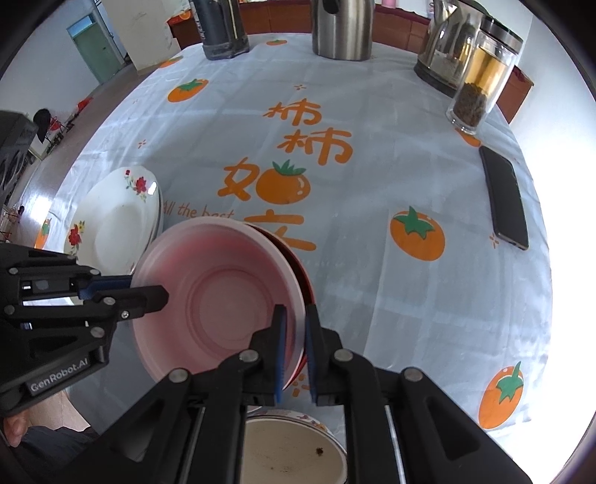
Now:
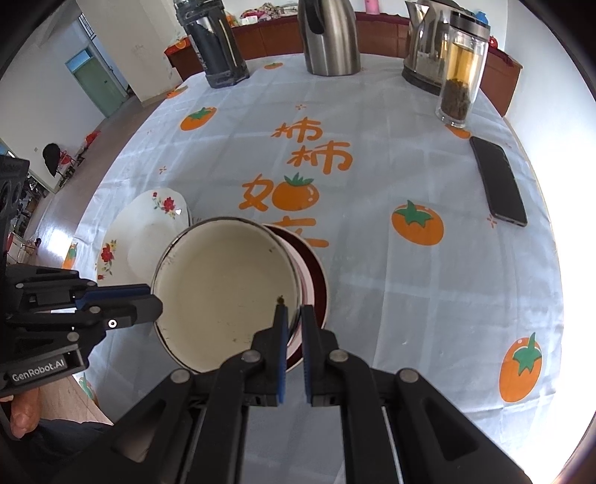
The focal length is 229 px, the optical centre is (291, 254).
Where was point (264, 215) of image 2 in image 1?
[245, 205]
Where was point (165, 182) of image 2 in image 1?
[142, 157]
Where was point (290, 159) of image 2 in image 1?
[282, 143]
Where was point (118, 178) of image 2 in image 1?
[97, 150]
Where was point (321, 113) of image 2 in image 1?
[322, 96]
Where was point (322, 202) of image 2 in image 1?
[313, 196]
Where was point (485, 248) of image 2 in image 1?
[484, 268]
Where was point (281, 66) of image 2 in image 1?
[285, 43]
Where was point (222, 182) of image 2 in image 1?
[202, 162]
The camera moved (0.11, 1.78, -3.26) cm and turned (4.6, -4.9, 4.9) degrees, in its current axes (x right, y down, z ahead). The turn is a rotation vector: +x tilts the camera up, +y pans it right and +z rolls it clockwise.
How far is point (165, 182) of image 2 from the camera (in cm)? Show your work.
In image 1: (142, 157)
Lens distortion: too large to triangulate
Depth ≈ 34.0 cm
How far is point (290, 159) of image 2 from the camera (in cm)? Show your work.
In image 1: (282, 143)
Lens distortion: too large to triangulate
Depth ≈ 29.6 cm
